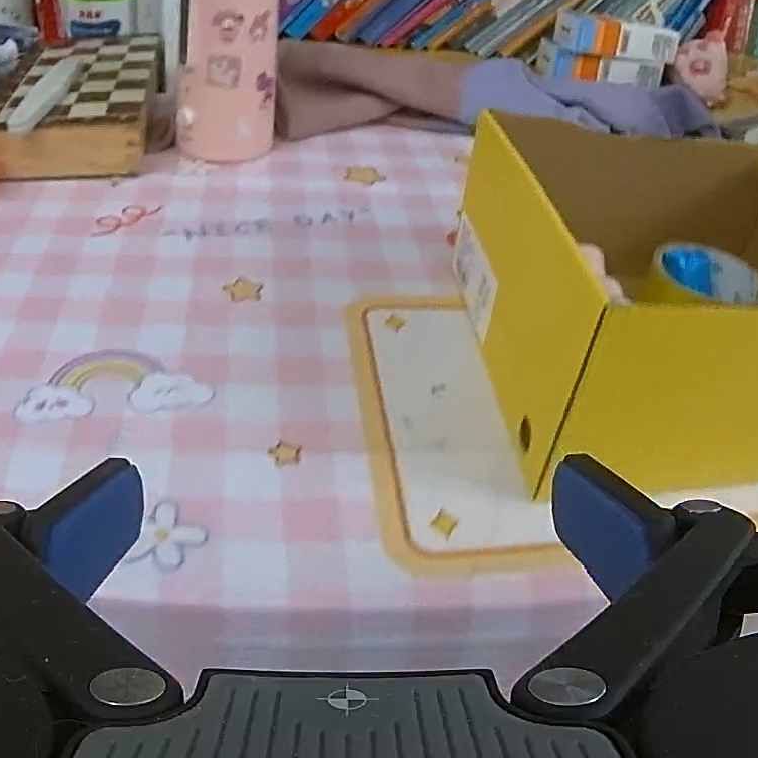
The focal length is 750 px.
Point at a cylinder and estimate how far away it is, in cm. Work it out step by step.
Position in the image: (225, 62)
Edge pixels: (185, 61), (276, 65)
Apparent size = sqrt((276 - 185)^2 + (65 - 61)^2) = 91 px
Actual size: about 7.2 cm
Distance = focal length * actual size / apparent size = 750 * 7.2 / 91 = 59.3 cm
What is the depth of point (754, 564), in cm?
8.1
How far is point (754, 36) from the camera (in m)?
0.856
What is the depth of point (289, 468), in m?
0.335
